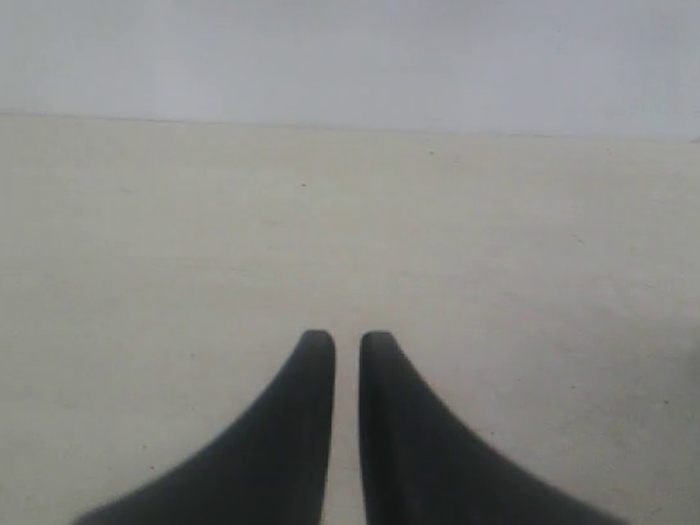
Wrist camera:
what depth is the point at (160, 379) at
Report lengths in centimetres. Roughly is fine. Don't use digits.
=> thirty-six centimetres
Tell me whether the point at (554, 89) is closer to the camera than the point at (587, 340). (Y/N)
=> N
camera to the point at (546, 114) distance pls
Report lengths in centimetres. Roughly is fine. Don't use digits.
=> sixty-two centimetres
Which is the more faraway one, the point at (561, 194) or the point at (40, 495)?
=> the point at (561, 194)
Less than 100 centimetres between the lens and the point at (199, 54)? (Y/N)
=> Y
